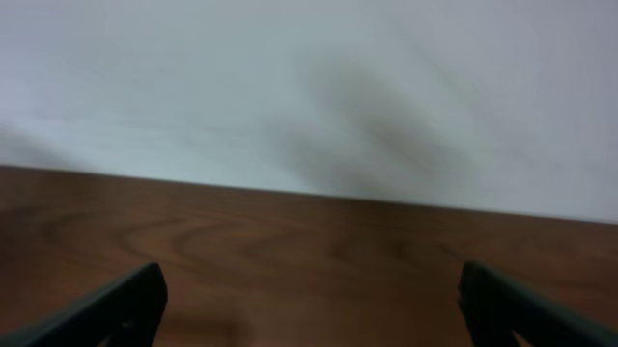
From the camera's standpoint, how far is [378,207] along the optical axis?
521 millimetres

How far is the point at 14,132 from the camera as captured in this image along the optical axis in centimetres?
45.2

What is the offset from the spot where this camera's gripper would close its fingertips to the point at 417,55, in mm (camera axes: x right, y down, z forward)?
(107, -147, 204)

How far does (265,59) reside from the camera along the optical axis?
0.32 meters

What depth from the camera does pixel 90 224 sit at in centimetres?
48.5

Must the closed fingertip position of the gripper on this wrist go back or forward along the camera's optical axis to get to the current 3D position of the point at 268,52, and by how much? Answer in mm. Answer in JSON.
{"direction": "forward", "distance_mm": 214}

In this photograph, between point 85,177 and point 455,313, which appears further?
point 85,177

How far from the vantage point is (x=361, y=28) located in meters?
0.28

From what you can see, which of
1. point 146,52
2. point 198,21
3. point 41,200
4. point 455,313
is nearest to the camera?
point 198,21

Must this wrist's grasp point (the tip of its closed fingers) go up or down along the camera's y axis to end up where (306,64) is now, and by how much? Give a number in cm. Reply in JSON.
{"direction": "up", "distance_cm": 14.4}

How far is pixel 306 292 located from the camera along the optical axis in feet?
1.45

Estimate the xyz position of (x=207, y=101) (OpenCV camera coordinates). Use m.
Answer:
(-0.117, -0.083, 0.368)

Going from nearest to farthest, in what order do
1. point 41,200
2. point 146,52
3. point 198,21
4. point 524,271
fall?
point 198,21 < point 146,52 < point 524,271 < point 41,200

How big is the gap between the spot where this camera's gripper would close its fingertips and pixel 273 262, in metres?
0.38

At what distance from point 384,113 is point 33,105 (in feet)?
1.46

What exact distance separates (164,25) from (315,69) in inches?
5.88

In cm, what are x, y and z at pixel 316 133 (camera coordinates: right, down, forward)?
(1.3, -4.9, 39.9)

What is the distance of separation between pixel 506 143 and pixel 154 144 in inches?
18.49

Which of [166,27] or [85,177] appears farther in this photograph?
[85,177]

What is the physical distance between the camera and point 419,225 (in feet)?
1.66

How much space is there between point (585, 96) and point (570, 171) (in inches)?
5.68

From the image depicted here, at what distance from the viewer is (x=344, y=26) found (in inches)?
11.08

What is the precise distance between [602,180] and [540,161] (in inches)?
4.29

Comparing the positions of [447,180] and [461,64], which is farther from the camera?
[447,180]

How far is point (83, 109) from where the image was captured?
0.40 metres

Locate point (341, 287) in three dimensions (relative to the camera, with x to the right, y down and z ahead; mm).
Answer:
(50, 165, 446)

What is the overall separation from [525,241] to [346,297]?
0.31 metres
